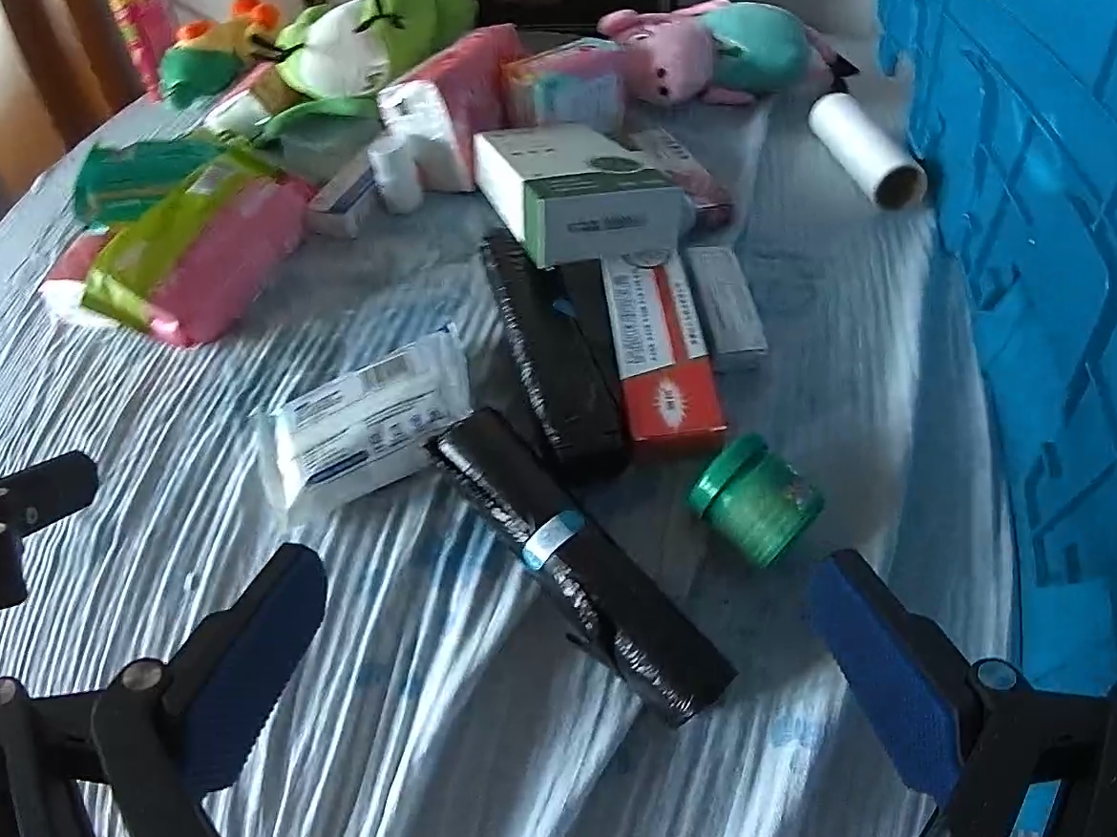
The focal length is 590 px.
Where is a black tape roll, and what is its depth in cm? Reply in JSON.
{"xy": [621, 617], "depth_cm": 18.5}
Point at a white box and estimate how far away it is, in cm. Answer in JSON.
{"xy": [562, 186], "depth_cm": 26.4}
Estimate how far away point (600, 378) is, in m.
0.253
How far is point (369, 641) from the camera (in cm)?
21.3
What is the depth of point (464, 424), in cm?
23.6
